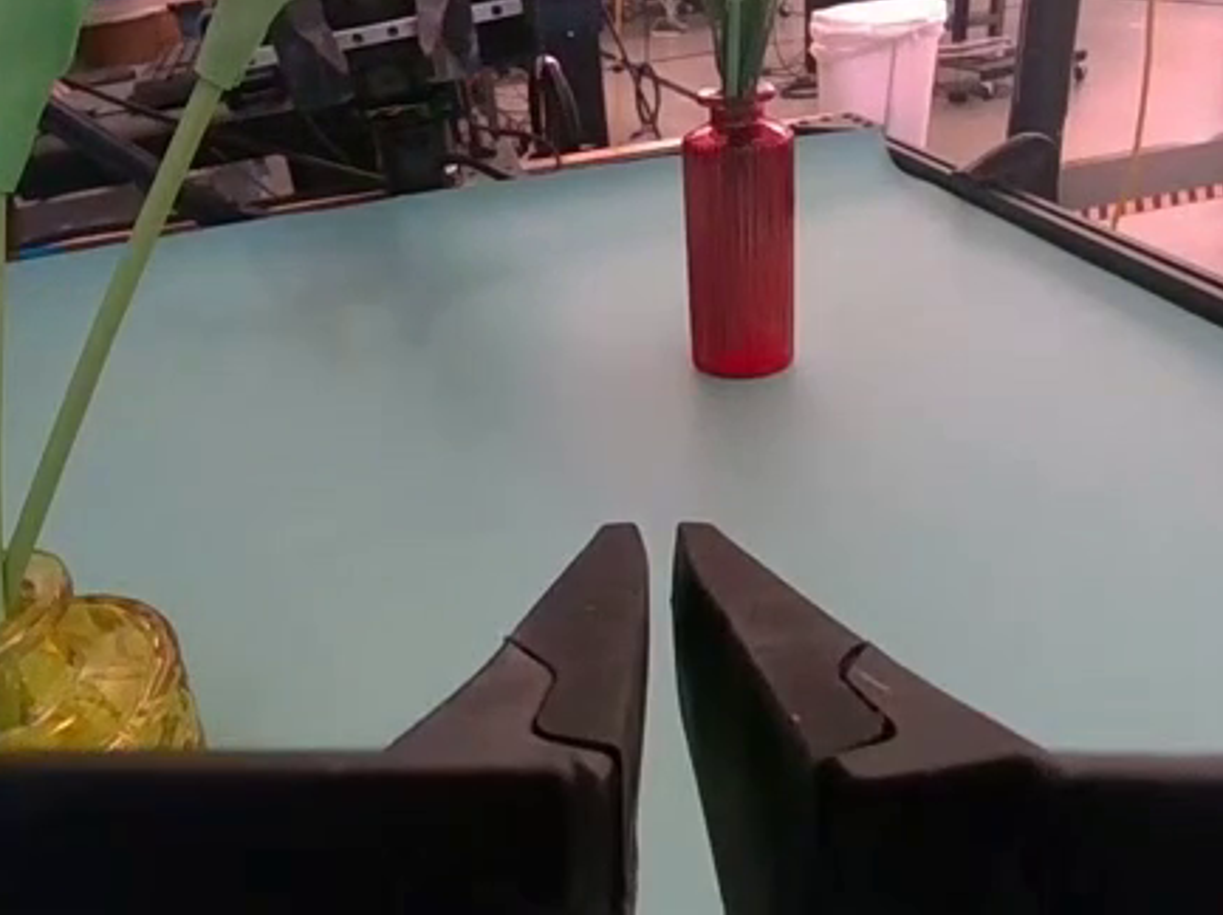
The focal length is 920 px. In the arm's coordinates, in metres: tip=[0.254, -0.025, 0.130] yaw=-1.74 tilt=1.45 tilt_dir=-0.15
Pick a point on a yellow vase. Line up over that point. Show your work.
Yellow vase: pixel (7, 698)
Where the gripper would land: below the image
Gap right in the image ≈ -0.131 m
Gap up in the image ≈ 0.045 m
Image right, in the arm's axes = (cos(yaw), sin(yaw)) = (cos(-1.74), sin(-1.74)) = (-0.168, -0.986)
Image up, in the arm's axes = (-sin(yaw), cos(yaw)) = (0.986, -0.168)
Move = gap right × image right + gap up × image up = -0.131 × (-0.168, -0.986) + 0.045 × (0.986, -0.168) = (0.066, 0.122) m
New position = tip + move = (0.254, -0.025) + (0.066, 0.122) = (0.320, 0.097) m
Length of the move = √(0.066² + 0.122²) = 0.139 m
Lined up before the move (within 0.02 m)? 0.139 ≥ 0.02, so no
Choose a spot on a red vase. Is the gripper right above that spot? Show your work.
Red vase: pixel (735, 235)
Where the gripper would land: below the image
Gap right in the image ≈ 0.055 m
Gap up in the image ≈ 0.331 m
Image right, in the arm's axes = (cos(yaw), sin(yaw)) = (cos(-1.74), sin(-1.74)) = (-0.168, -0.986)
Image up, in the arm's axes = (-sin(yaw), cos(yaw)) = (0.986, -0.168)
Move = gap right × image right + gap up × image up = 0.055 × (-0.168, -0.986) + 0.331 × (0.986, -0.168) = (0.317, -0.110) m
New position = tip + move = (0.254, -0.025) + (0.317, -0.110) = (0.571, -0.135) m
Length of the move = √(0.317² + (-0.110)²) = 0.336 m
Lined up (within 0.02 m)? 0.336 ≥ 0.02, so no
